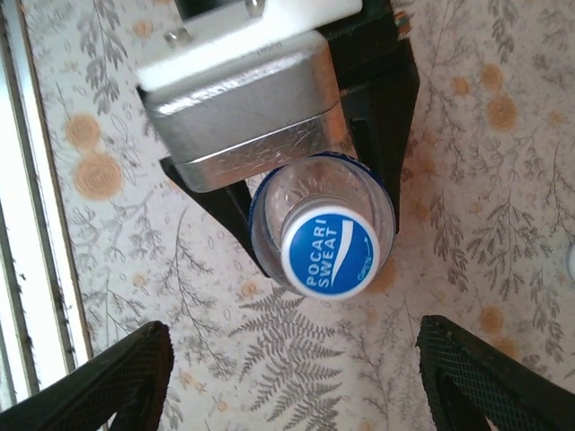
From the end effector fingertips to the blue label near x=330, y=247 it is 26 millimeters.
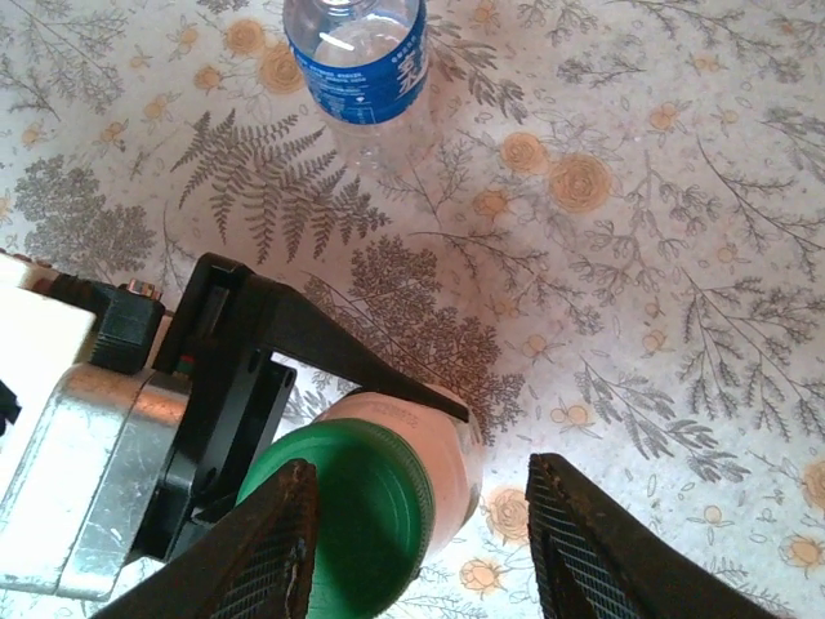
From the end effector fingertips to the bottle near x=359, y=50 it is 185 millimeters.
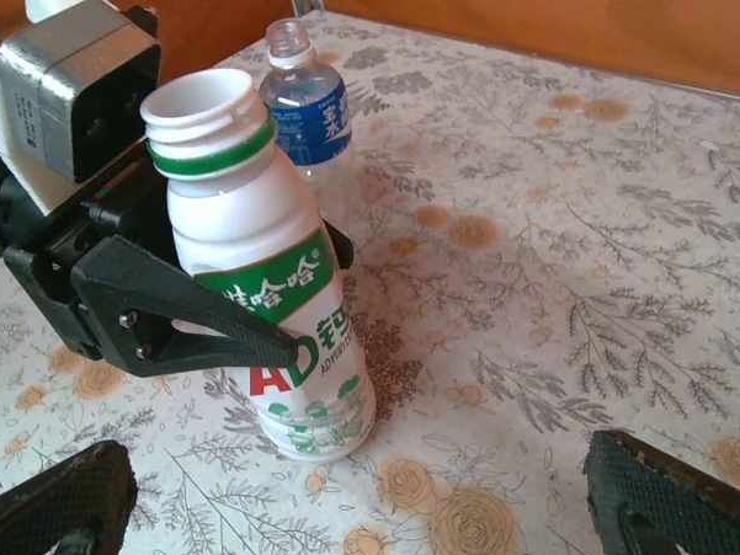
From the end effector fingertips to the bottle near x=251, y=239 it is 87 millimeters.
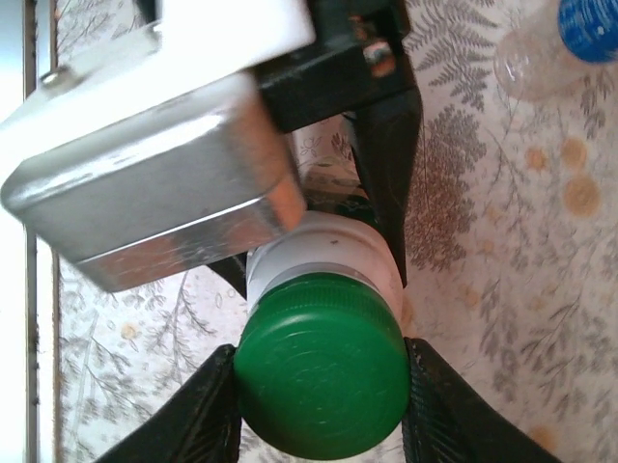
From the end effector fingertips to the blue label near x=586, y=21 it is 283 millimeters.
